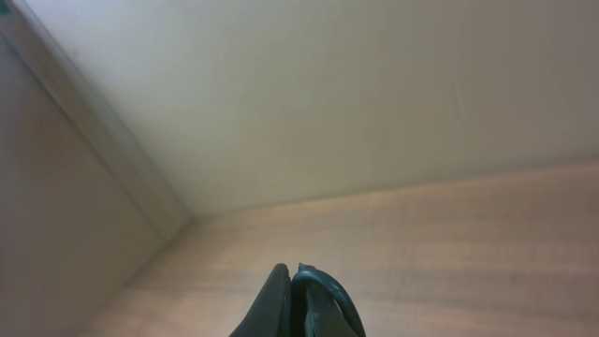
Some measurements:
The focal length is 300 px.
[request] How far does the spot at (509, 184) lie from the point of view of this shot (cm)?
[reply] The camera is 41.5 cm from the spot at (509, 184).
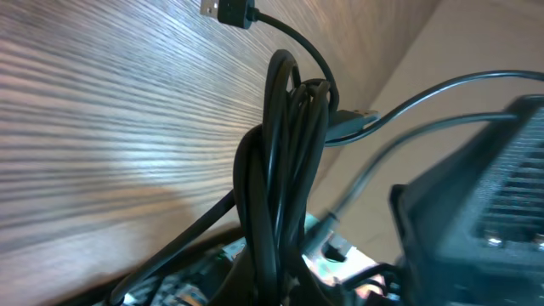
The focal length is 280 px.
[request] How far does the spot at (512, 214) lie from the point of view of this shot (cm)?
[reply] The camera is 12.4 cm from the spot at (512, 214).
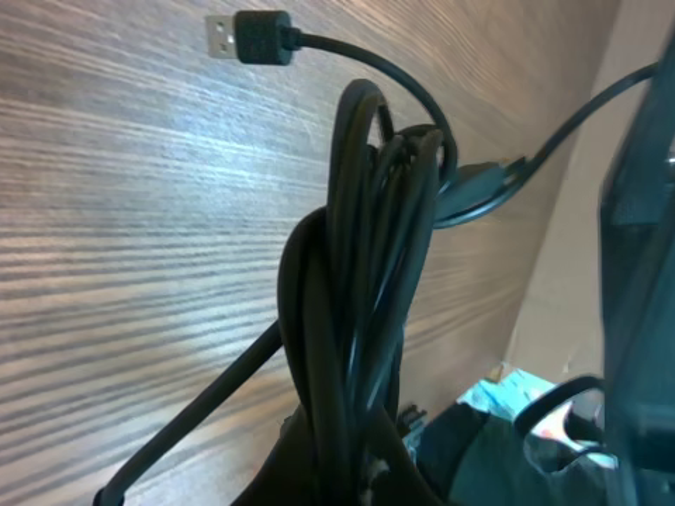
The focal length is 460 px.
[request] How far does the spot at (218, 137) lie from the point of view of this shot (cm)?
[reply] The camera is 21.3 cm from the spot at (218, 137).
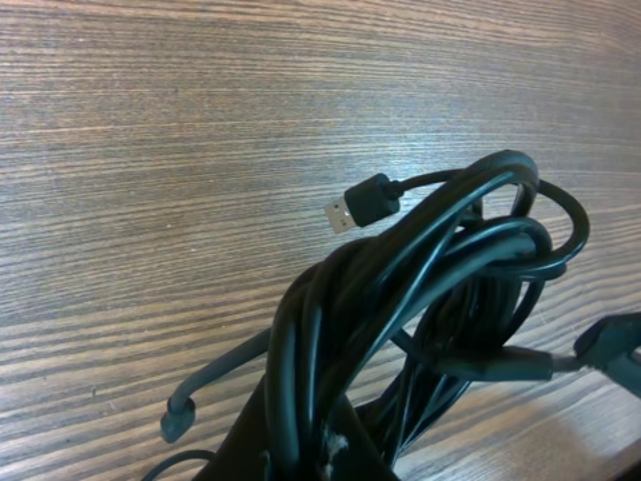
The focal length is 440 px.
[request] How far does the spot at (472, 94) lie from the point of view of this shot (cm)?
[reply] The camera is 27.0 cm from the spot at (472, 94).
